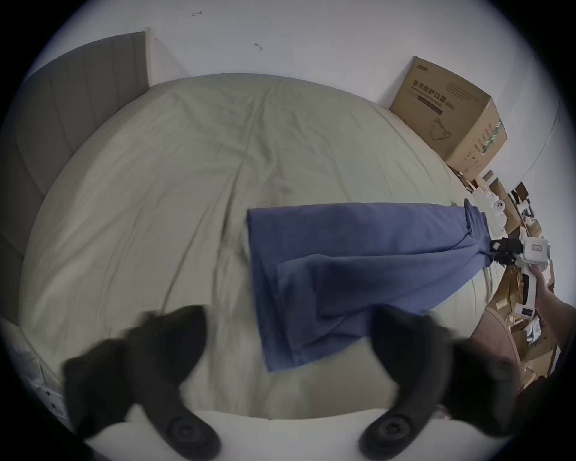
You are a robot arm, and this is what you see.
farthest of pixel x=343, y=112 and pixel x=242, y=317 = pixel x=343, y=112
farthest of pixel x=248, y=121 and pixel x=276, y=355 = pixel x=248, y=121
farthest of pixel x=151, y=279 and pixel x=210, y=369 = pixel x=151, y=279
